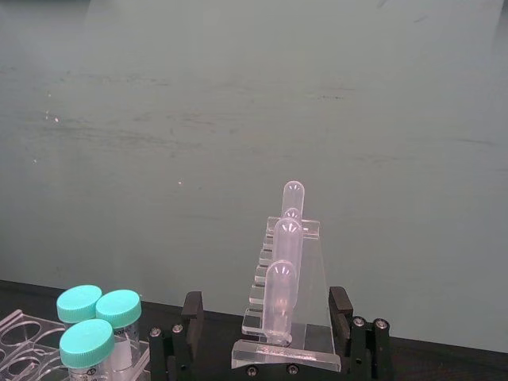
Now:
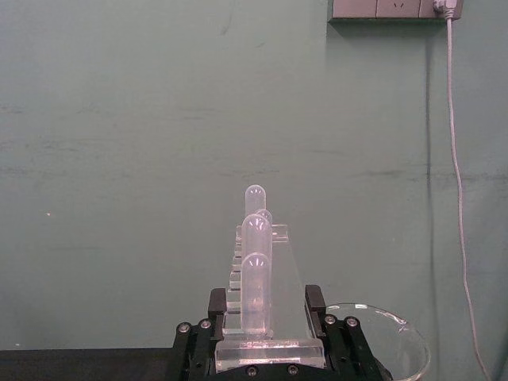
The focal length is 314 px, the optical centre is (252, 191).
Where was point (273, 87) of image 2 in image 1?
[425, 70]
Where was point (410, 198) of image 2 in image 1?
out of view
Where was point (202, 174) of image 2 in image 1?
[333, 156]
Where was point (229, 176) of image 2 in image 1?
[361, 161]
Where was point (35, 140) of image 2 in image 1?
[176, 112]
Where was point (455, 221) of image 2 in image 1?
out of view
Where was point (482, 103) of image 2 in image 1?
out of view
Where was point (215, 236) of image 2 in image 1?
[335, 219]
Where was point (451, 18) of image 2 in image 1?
out of view
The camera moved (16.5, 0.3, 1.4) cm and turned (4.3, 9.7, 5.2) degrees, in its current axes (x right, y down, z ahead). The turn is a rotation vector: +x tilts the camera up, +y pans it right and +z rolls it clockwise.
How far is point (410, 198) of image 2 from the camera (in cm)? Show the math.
Match in image 1: out of view, so can't triangulate
Depth by eye ≈ 71.6 cm
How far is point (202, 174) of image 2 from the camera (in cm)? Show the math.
Match in image 1: (333, 156)
Lens distortion: small
Corrected for the turn = (333, 156) rotated by (-4.3, -9.7, -5.2) degrees = (276, 176)
Parallax in x = 276 - 202 = 74 px
Pixels from centre = 276 - 252 = 24 px
Depth = (focal length * move right - pixels from centre * move ahead) / parallax = (314 * 16.5 - 24 * 1.4) / 74 = (5181 - 33.6) / 74 = 5147.4 / 74 = 69.6 cm
